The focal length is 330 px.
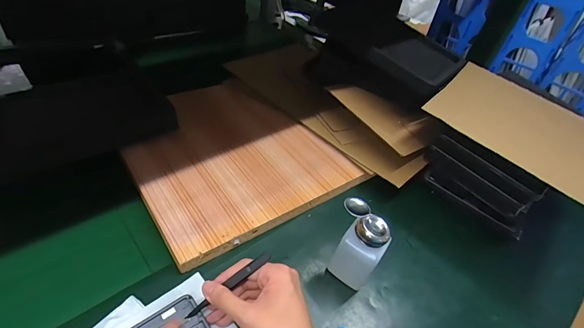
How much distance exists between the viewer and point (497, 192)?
0.514 meters

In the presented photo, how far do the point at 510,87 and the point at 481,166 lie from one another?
18.3 centimetres

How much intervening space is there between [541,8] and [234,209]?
72.8cm

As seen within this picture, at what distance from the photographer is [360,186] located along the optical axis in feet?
1.893

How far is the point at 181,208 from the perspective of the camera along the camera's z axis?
0.460 meters

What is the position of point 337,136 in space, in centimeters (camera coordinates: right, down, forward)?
(8.6, -5.2, 61.9)

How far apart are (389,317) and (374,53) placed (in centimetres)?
41.3

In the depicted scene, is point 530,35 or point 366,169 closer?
point 366,169

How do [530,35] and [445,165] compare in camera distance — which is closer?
[445,165]

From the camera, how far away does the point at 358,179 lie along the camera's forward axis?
56.3 centimetres

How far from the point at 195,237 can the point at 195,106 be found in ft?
0.971

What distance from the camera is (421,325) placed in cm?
42.7

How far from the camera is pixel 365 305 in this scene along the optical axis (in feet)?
1.400

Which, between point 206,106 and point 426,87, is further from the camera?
point 206,106

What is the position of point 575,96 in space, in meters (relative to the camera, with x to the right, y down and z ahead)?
(0.561, -0.133, 0.646)

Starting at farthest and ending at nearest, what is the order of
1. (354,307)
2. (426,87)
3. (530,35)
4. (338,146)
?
1. (530,35)
2. (338,146)
3. (426,87)
4. (354,307)

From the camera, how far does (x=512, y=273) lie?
20.13 inches

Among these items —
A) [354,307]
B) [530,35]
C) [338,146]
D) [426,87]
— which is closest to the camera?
[354,307]

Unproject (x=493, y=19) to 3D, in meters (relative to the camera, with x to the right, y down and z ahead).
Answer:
(0.405, -0.291, 0.658)

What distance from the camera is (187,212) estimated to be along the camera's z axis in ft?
1.499

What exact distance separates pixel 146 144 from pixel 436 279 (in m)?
0.504

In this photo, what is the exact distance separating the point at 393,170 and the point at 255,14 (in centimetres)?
85.1

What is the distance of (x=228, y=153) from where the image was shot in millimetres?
561
